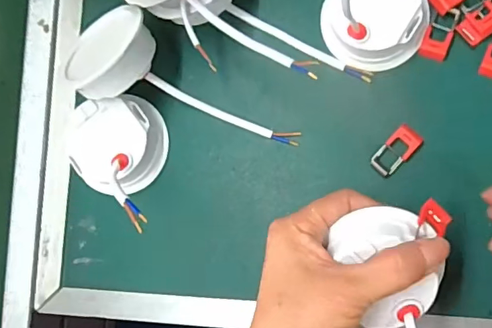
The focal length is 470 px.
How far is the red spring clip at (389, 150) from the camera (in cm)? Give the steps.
Edges: (415, 131), (376, 172)
Physical size ≈ 3.8 cm
Size in pixels = √((415 - 376)² + (172 - 131)²) = 57 px
Distance = focal length · physical size / size in pixels = 470 · 3.8 / 57 = 31.3 cm
